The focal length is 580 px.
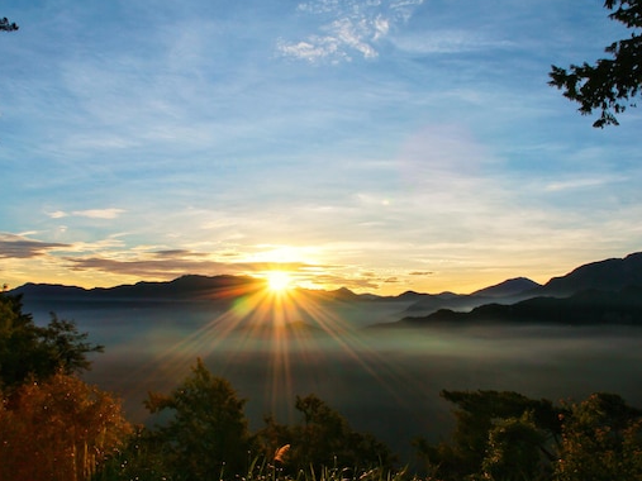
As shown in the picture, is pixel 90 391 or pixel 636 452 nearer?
pixel 90 391

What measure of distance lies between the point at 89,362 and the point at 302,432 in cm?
1848

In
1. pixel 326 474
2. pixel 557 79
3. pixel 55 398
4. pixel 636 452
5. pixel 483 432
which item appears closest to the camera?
pixel 326 474

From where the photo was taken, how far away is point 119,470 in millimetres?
11775

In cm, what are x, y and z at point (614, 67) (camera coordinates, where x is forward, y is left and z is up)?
(1936, -980, 576)

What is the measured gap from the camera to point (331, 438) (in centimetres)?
4754

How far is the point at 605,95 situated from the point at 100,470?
18.8 m

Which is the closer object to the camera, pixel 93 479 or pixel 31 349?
pixel 93 479

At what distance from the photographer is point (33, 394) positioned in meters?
14.7

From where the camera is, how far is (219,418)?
43.7 m

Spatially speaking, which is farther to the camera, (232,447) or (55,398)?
(232,447)

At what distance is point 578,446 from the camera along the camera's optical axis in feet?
87.7

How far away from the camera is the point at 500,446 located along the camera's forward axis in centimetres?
3412

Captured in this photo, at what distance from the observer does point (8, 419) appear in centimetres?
1321

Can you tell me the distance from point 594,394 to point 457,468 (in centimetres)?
1759

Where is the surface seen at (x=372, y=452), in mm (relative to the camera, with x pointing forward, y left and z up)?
(47122, -4195, -17092)

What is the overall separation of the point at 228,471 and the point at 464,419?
23.5 metres

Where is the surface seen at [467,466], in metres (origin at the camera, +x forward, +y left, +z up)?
(49.04, -12.36, -19.00)

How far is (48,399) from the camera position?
1424 cm

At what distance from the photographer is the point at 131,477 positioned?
11387 mm

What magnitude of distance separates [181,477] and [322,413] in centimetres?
3724

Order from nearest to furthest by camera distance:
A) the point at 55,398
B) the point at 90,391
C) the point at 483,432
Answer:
the point at 55,398, the point at 90,391, the point at 483,432

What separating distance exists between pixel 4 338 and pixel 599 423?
42834 millimetres
